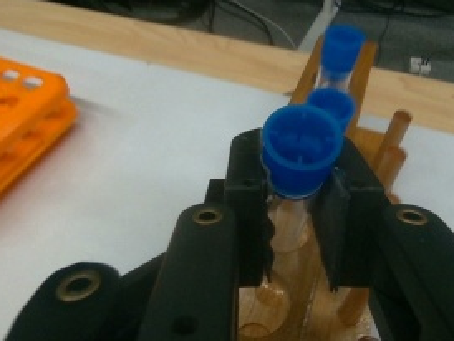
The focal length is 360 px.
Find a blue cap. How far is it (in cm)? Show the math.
Position in the image: (304, 138)
Edges: (302, 105), (302, 196)
Size in pixels = 196 - 105 = 91 px
Real size ≈ 2.3 cm
Depth = focal length · real size / size in pixels = 360 · 2.3 / 91 = 9.1 cm
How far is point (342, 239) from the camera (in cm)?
7.9
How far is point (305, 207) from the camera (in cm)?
9.3
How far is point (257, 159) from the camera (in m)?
0.09
